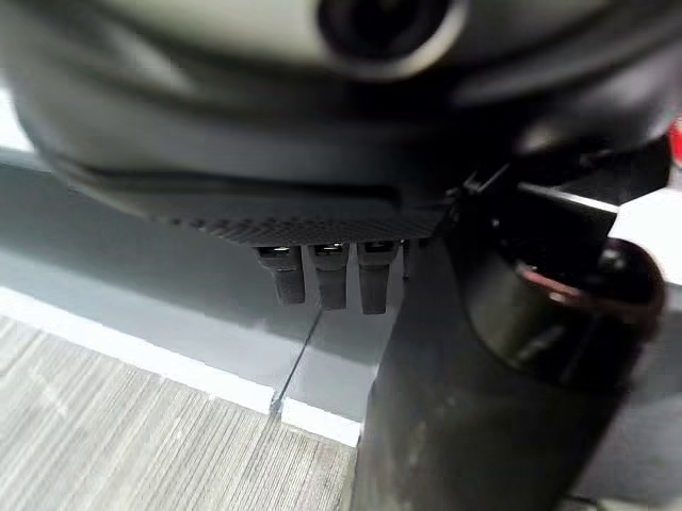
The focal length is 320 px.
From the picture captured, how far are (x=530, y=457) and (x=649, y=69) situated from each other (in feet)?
0.21

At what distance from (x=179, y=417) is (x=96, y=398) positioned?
13.9 cm

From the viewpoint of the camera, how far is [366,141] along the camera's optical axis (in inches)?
2.16

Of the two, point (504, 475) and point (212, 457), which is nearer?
point (504, 475)

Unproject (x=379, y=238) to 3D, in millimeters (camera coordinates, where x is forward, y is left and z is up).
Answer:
(88, -6, 8)

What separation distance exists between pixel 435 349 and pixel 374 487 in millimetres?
46

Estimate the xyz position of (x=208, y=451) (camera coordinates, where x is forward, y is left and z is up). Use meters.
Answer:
(0.454, 0.208, -0.257)

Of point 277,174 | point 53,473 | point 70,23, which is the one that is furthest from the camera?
point 53,473

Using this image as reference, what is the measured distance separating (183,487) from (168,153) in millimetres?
526

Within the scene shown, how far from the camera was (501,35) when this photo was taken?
44 millimetres

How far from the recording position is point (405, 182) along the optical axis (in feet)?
0.20

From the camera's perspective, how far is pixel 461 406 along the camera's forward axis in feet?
0.20

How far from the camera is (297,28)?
42mm

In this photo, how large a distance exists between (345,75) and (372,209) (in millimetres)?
28

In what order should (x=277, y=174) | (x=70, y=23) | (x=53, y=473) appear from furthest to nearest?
1. (x=53, y=473)
2. (x=277, y=174)
3. (x=70, y=23)

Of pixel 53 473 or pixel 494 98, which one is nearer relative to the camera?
pixel 494 98

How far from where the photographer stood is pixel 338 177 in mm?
61

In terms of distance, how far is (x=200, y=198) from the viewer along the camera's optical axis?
0.210 ft

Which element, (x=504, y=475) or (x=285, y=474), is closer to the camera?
(x=504, y=475)

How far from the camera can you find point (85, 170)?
5.9 centimetres

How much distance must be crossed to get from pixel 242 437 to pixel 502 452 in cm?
49.3

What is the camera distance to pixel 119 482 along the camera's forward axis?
431mm

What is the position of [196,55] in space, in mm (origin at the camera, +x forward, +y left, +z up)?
(47, 23, 31)
